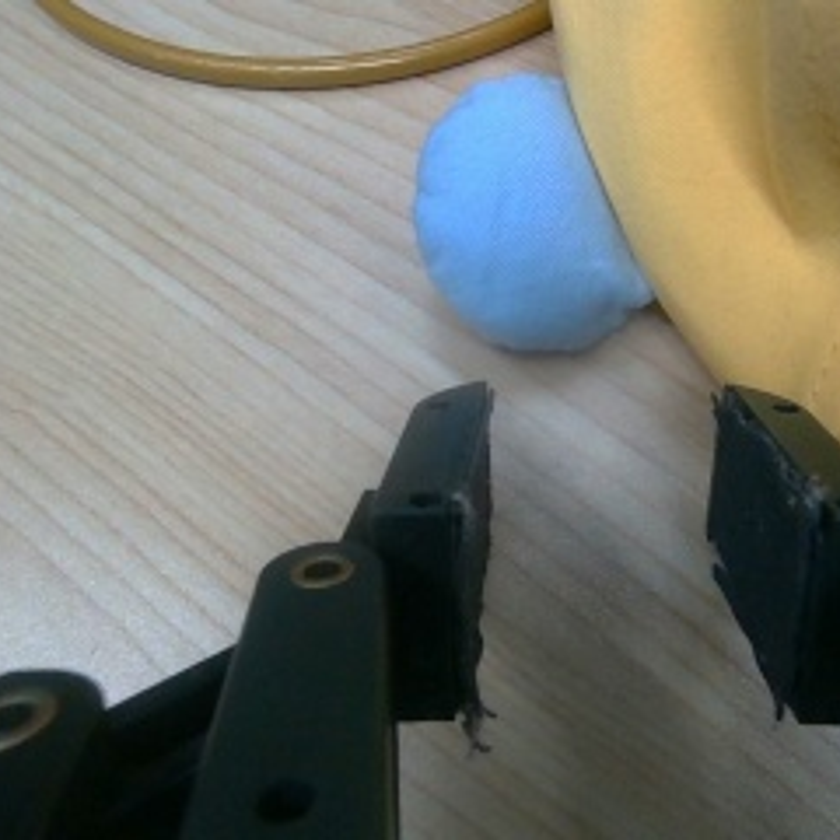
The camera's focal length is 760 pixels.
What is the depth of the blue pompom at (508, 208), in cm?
11.4
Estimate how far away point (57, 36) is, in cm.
15.6
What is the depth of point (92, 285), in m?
0.130
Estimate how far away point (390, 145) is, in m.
0.143
